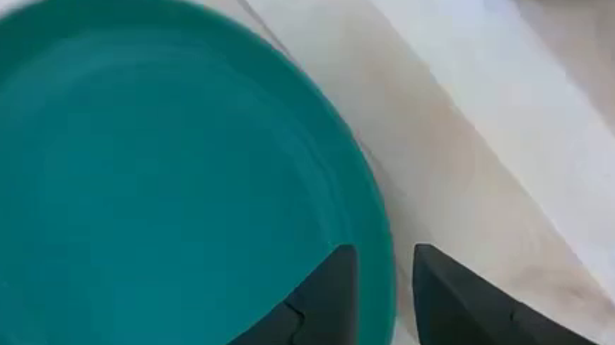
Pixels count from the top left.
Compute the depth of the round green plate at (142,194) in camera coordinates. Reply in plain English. The camera is 24.1 centimeters from the round green plate at (142,194).
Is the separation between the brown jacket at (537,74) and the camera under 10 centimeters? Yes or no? The camera can't see the brown jacket from here.
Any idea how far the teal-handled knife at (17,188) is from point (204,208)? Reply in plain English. This photo doesn't show any teal-handled knife.
